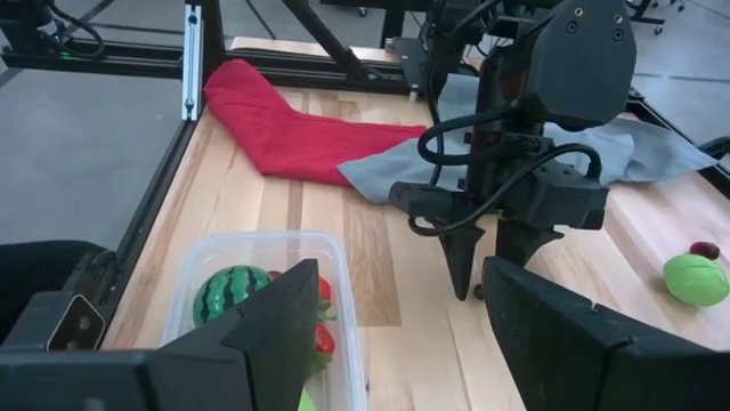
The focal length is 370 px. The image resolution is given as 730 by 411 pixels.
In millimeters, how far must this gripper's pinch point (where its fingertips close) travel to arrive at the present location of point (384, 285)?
238

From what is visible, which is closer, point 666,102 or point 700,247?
point 700,247

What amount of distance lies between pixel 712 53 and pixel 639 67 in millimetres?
1387

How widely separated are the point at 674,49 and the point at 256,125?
5.046 metres

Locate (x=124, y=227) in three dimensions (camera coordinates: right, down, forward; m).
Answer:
(-0.230, 0.019, 0.350)

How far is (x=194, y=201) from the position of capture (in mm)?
386

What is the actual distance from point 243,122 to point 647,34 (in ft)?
17.126

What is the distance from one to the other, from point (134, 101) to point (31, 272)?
6.948ft

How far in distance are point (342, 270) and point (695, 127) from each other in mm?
3431

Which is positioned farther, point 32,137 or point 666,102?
point 666,102

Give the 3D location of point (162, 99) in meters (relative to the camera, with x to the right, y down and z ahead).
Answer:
(-1.150, -0.610, 2.074)

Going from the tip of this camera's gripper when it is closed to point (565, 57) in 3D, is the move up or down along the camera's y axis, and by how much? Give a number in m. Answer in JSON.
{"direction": "up", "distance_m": 0.105}

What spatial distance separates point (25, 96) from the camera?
1948mm

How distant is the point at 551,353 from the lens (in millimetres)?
73

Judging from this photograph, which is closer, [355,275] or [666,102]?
[355,275]

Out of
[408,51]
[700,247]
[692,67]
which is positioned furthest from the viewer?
[692,67]

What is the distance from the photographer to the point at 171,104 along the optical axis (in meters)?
2.058

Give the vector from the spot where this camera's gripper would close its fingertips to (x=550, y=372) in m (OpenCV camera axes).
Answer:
(0.026, 0.014, -0.036)

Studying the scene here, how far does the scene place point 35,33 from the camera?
1.674ft

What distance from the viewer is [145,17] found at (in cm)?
278.5

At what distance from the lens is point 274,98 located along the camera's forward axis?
50.7cm

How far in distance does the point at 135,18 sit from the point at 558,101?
3.412 m

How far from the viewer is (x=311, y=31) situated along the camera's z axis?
0.526 metres

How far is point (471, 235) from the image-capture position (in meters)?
0.292

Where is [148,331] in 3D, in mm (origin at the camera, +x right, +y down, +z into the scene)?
(-168, 95, 284)

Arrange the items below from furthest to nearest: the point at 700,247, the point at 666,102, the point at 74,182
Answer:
the point at 666,102 → the point at 74,182 → the point at 700,247

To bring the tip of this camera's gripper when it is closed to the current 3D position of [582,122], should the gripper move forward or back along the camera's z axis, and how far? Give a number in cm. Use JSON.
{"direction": "forward", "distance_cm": 11.2}
